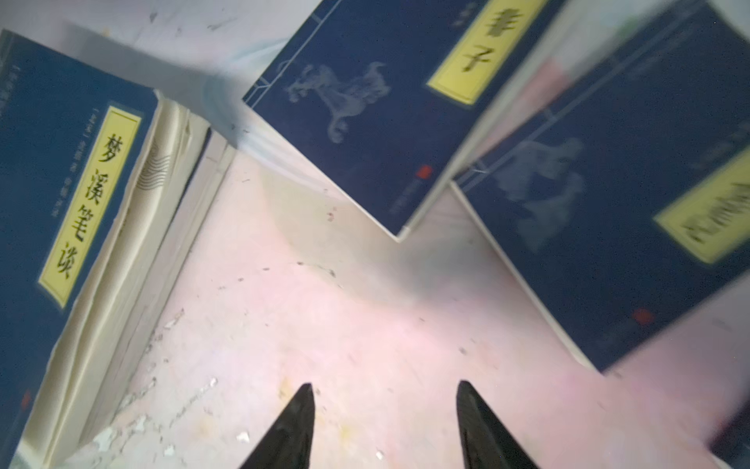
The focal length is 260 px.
left/right distance from the fingertips to the book at <605, 199>
Tell me briefly.
Answer:
13.6 cm to the right.
How far ahead along the tool axis is the cover at <379, 86> from the TCP? Tell me briefly.
Answer:
Looks like 12.5 cm.
For a straight-on approach to the cover at <379, 86>, what lateral and vertical repositioning does the gripper need first? Tell me briefly.
Answer:
About 0.1 cm to the right and 9.3 cm up.
